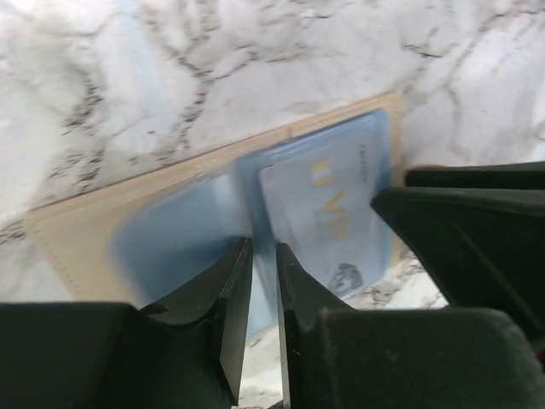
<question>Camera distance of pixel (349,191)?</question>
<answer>The depth is 15.9 centimetres.</answer>
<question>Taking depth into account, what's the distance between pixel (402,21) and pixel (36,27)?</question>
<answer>13.5 centimetres or so.</answer>
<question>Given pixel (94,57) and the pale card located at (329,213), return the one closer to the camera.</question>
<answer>Pixel (94,57) is closest.</answer>
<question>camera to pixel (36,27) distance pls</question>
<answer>The camera is 9.5 centimetres from pixel (36,27).</answer>
